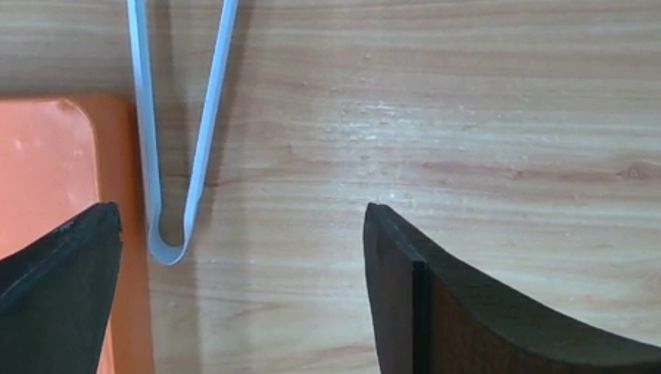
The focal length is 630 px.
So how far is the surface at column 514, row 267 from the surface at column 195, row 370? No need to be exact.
167 millimeters
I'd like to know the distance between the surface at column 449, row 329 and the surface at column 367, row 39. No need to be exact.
231 millimeters
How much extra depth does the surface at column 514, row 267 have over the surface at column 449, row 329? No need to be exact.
239 millimeters
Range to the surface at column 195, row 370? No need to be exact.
323 millimeters
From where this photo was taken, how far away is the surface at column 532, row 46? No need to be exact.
305 millimeters
